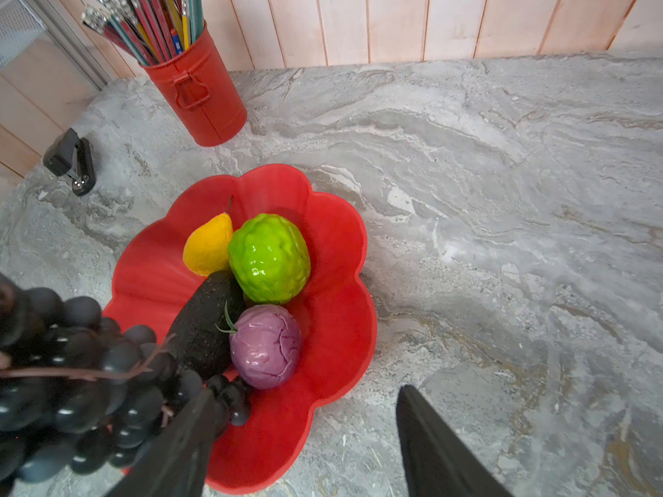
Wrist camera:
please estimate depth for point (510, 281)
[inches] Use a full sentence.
In camera coordinates, point (510, 281) has a depth of 9.4 inches.

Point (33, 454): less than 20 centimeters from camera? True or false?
True.

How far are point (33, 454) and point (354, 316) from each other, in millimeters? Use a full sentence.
A straight line from point (33, 454) to point (354, 316) would be 171 millimeters long.

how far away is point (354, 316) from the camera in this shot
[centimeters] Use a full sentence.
The camera sees point (354, 316) at a depth of 20.8 centimeters.

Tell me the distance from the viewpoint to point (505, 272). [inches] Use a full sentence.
Point (505, 272) has a depth from the camera of 9.6 inches.

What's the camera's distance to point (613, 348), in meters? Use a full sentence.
Looking through the camera, point (613, 348) is about 0.210 meters away.

